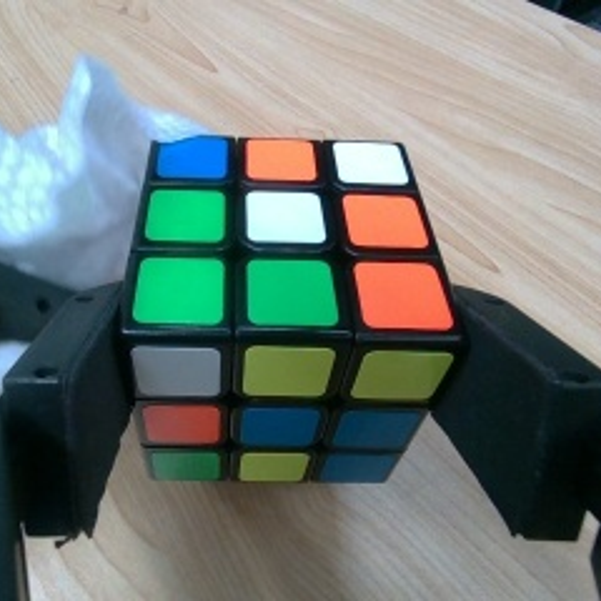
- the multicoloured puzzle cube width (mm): 47
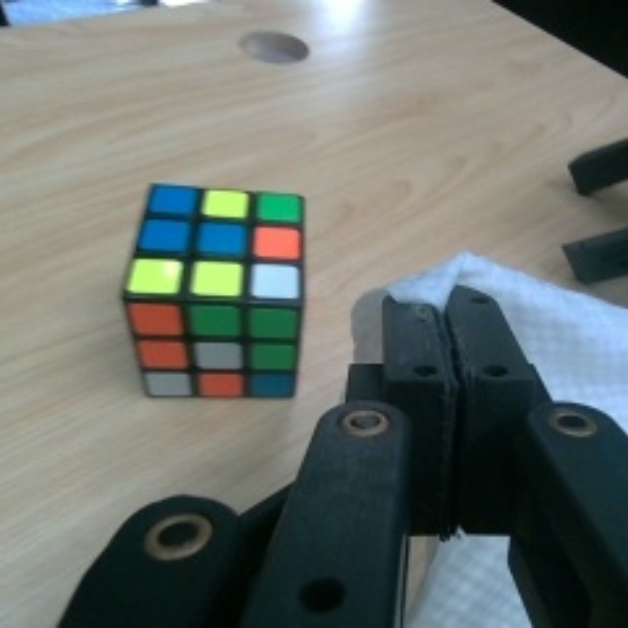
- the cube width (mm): 54
